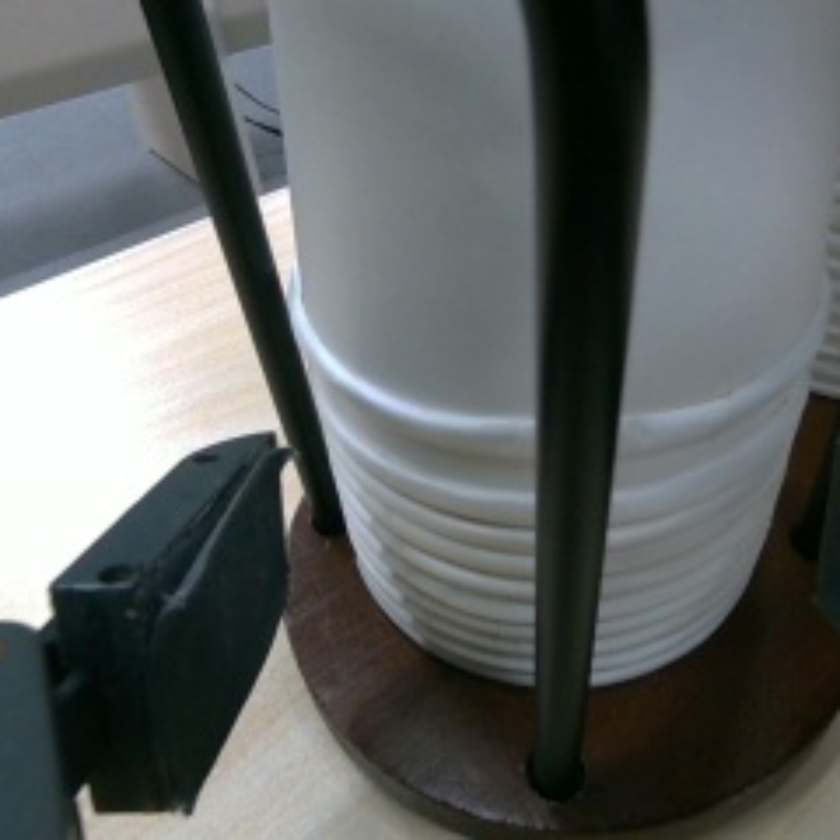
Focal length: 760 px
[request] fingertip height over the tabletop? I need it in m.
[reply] The fingertips are 0.043 m off the tabletop.
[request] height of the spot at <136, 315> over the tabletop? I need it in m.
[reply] Relative to the tabletop, the height of the spot at <136, 315> is 0.000 m.
